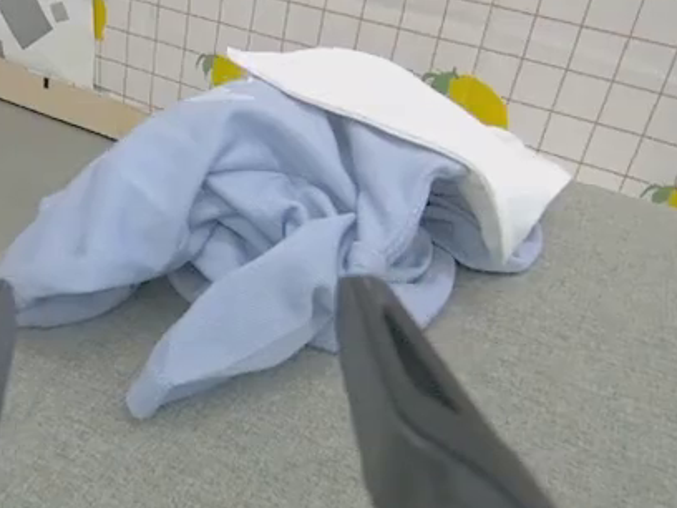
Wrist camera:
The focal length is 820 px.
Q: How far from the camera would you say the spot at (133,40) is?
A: ~116.3 centimetres
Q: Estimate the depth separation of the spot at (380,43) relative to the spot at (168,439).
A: ~76.8 centimetres
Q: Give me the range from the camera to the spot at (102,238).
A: ~28.4 centimetres
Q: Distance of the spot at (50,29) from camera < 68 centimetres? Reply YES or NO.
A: NO
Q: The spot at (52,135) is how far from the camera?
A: ~125.9 centimetres
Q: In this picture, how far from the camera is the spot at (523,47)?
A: ~99.5 centimetres
